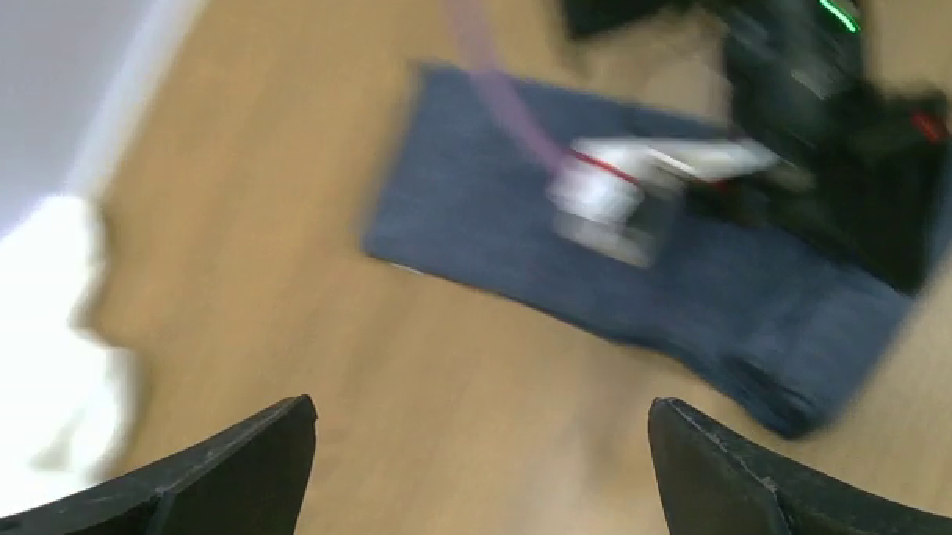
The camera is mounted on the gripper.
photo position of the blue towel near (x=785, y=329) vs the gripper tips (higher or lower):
Higher
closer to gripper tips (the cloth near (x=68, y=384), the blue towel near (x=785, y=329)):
The blue towel
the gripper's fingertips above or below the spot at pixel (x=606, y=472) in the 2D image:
Above
